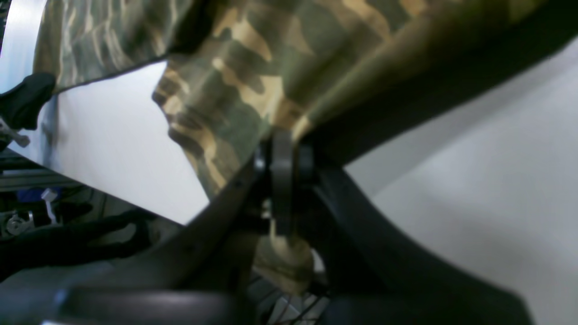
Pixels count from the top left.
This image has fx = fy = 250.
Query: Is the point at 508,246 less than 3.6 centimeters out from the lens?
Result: No
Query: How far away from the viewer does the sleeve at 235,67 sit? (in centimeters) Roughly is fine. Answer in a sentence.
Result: In this image, the depth of the sleeve at 235,67 is roughly 14 centimeters.
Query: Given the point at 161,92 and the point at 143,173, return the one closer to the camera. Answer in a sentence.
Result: Measured from the camera, the closer of the point at 161,92 and the point at 143,173 is the point at 161,92.
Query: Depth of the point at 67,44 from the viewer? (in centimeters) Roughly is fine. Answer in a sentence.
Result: The estimated depth of the point at 67,44 from the camera is 29 centimeters.
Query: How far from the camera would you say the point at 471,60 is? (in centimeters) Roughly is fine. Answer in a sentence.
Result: In camera coordinates, the point at 471,60 has a depth of 9 centimeters.
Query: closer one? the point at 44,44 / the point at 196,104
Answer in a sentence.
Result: In the depth comparison of the point at 44,44 and the point at 196,104, the closer one is the point at 196,104.
